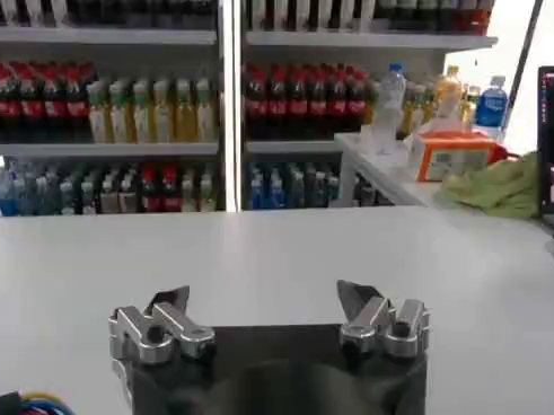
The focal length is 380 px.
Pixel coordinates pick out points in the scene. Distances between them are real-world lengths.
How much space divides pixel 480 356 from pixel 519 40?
6.323 ft

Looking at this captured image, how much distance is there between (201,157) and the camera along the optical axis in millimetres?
1532

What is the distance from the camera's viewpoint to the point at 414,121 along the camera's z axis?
1395mm

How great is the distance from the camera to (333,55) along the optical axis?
1.578m

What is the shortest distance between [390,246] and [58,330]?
16.73 inches

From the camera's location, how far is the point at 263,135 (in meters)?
1.344

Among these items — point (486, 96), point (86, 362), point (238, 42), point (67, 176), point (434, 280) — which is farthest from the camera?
point (67, 176)

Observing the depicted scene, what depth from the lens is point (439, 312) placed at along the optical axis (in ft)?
1.336

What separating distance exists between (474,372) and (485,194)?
16.41 inches

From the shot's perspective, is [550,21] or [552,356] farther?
[550,21]

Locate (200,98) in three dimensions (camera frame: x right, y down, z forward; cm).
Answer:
(-26.3, -36.9, 126.2)

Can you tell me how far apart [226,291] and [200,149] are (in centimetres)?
94.5

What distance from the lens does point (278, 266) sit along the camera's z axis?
1.559 ft

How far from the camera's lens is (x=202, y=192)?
1369mm

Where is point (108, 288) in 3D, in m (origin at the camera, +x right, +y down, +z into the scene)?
(-0.192, 0.092, 0.414)

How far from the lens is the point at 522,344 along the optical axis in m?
0.368

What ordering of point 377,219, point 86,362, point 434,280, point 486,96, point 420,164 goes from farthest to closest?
point 486,96 > point 420,164 > point 377,219 > point 434,280 > point 86,362

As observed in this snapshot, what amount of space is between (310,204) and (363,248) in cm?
92.7

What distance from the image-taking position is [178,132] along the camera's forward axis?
4.242 feet

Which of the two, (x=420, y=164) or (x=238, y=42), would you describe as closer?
(x=420, y=164)

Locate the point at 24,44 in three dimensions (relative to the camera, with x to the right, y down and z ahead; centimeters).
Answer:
(-97.4, -62.7, 138.2)

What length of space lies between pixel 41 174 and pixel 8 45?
52.4cm
